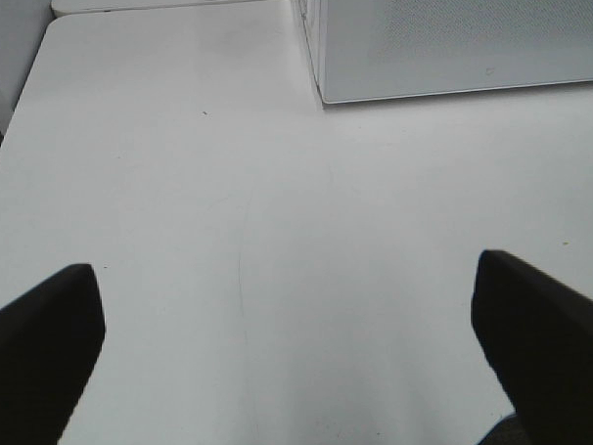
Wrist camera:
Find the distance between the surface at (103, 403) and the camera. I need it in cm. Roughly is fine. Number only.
35
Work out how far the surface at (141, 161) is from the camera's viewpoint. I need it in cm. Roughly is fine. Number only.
49
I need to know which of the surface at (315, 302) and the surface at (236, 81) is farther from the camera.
surface at (236, 81)
